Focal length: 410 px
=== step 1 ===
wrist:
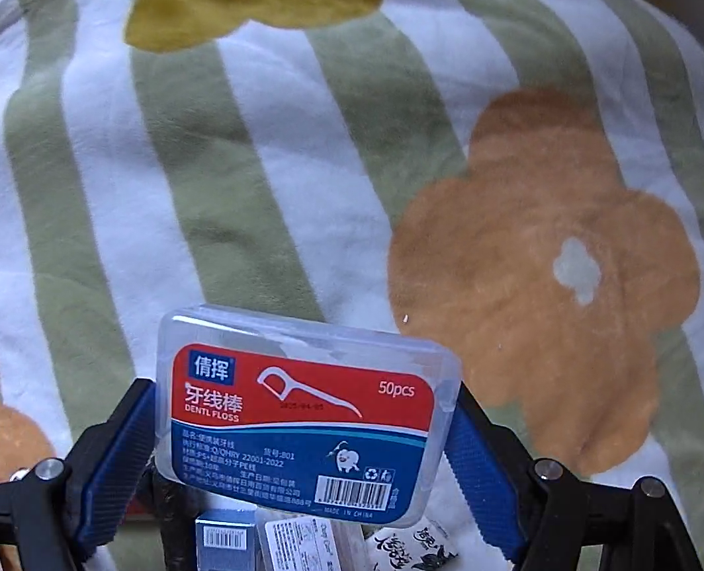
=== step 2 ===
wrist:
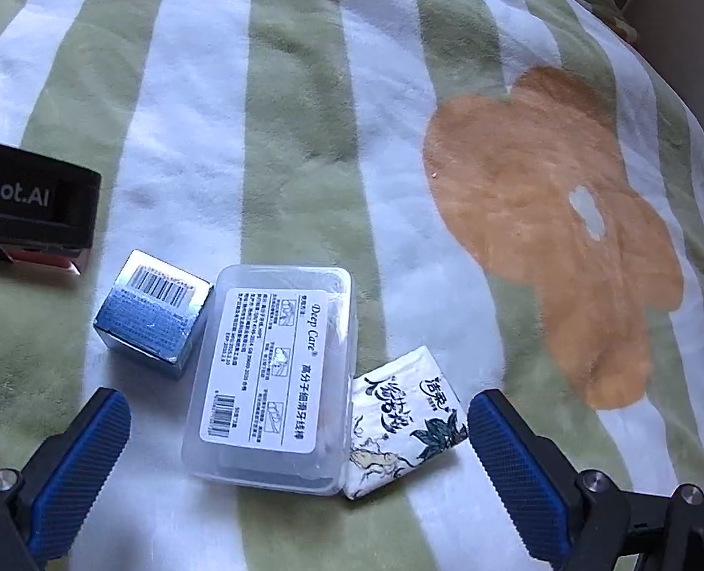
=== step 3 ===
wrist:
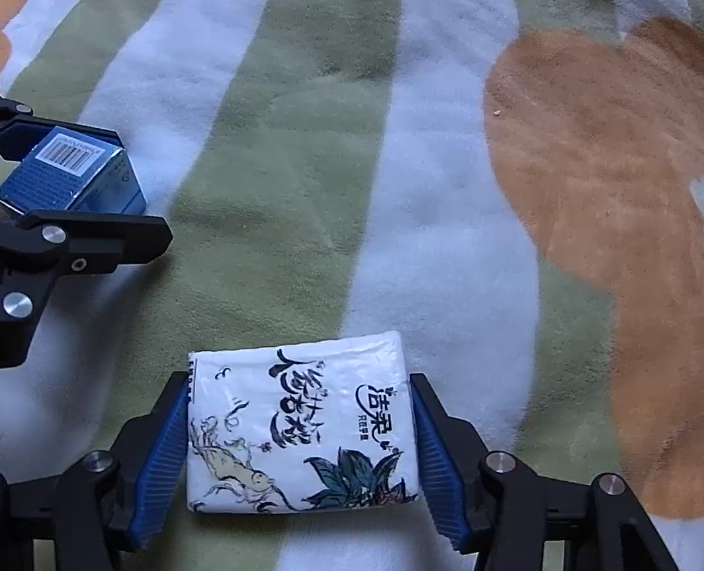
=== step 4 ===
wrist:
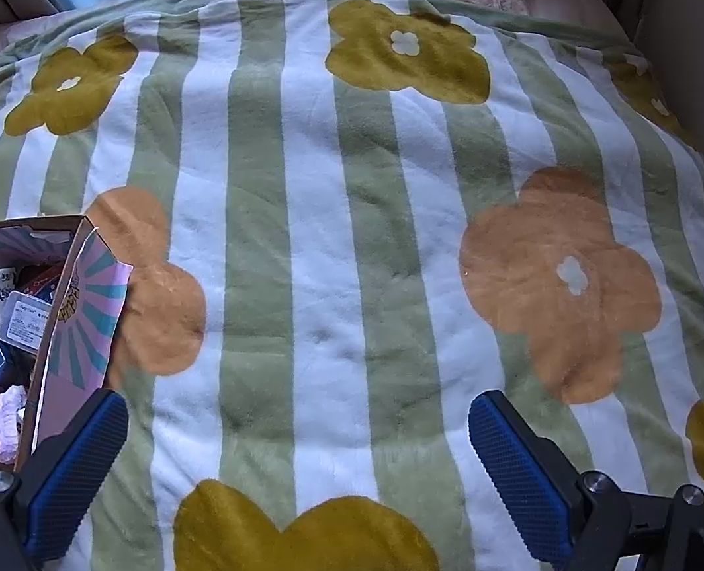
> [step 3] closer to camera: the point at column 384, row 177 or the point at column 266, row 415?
The point at column 266, row 415 is closest.
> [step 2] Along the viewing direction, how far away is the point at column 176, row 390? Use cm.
Its depth is about 15.4cm.
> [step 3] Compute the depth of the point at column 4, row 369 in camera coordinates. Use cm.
Estimated at 10.7cm.
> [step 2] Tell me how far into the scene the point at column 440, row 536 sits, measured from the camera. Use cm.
About 14.1cm.
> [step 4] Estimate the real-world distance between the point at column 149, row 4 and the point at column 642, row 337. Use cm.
Looks like 92.5cm.
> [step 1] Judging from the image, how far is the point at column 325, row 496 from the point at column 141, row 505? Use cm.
My estimate is 18.5cm.
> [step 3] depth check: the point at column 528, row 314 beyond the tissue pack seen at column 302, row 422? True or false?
true
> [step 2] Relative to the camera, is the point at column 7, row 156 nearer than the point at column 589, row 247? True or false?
true
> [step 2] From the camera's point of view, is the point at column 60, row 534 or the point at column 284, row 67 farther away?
Farther: the point at column 284, row 67
